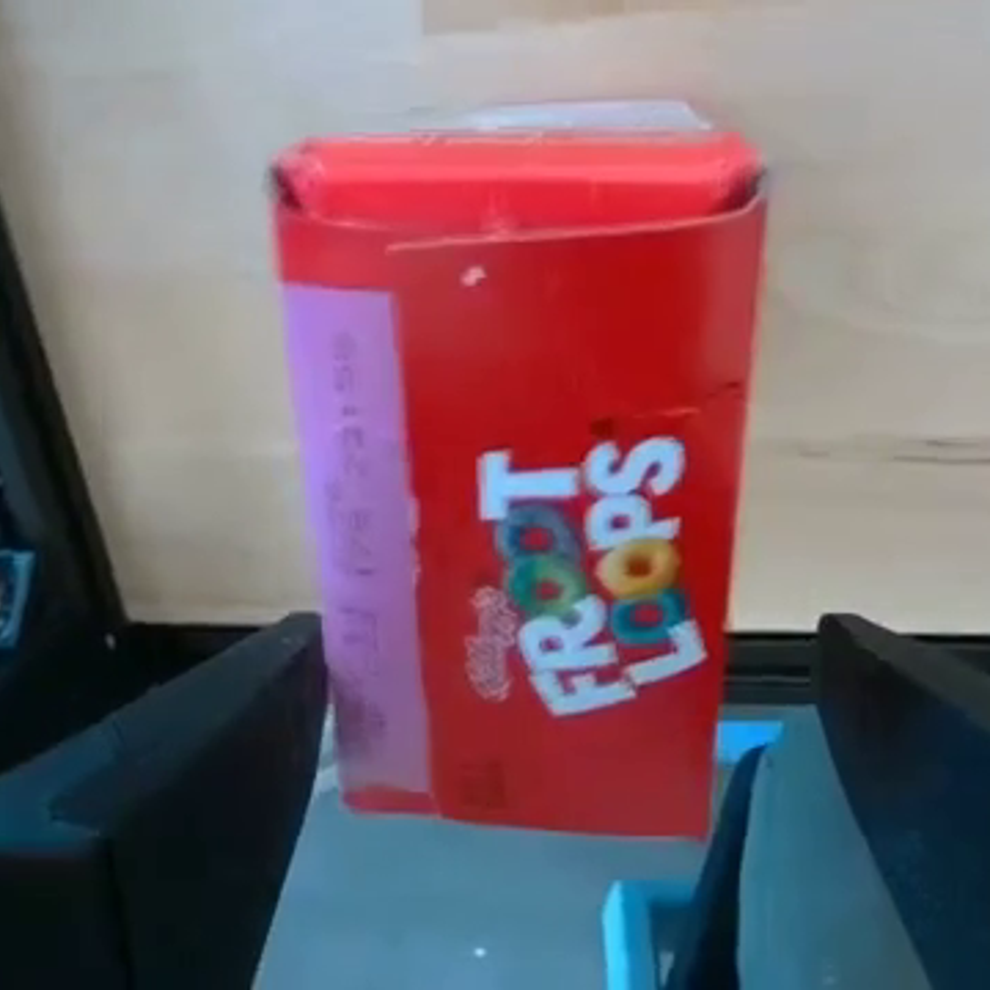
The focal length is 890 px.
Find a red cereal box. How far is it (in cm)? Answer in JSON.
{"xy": [518, 248], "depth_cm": 7.0}
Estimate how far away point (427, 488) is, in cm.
8.1
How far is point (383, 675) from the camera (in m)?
0.09
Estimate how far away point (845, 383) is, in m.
0.19
